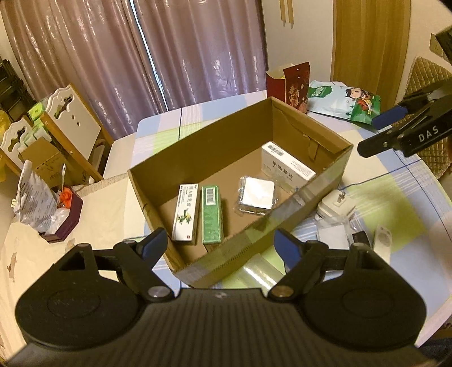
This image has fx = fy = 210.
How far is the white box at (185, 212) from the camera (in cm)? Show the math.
Real span: about 4.2 cm
Edge pixels: (175, 212), (197, 214)
Span in pixels = sqrt((197 - 175)^2 + (214 - 212)^2) = 22 px
Depth = focal length * real span / span in pixels = 210 * 4.2 / 22 = 40.1 cm
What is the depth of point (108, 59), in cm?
112.7
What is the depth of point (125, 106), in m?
1.423
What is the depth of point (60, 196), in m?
0.803
